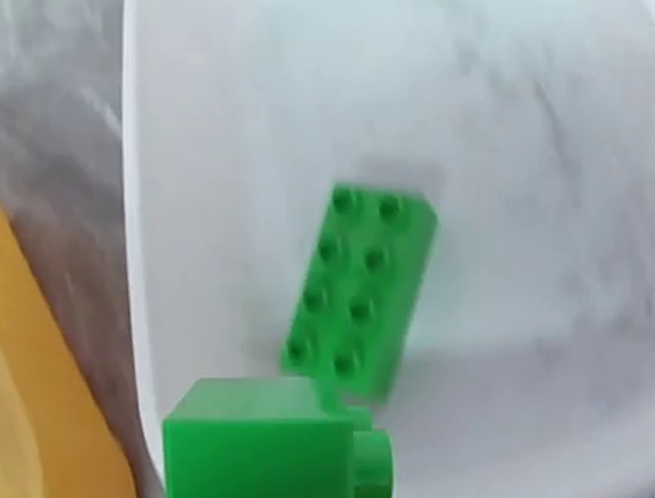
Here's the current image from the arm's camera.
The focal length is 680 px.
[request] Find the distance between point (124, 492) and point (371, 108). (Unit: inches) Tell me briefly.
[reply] roughly 6.6 inches
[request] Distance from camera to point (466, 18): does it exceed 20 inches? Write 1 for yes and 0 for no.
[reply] 0
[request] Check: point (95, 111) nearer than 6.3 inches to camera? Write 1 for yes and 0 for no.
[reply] 0
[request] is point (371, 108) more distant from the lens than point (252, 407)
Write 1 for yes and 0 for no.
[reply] 1
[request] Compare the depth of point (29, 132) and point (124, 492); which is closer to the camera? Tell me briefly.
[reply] Point (124, 492), it seems.
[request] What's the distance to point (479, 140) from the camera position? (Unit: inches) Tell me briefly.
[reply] About 8.9 inches from the camera.
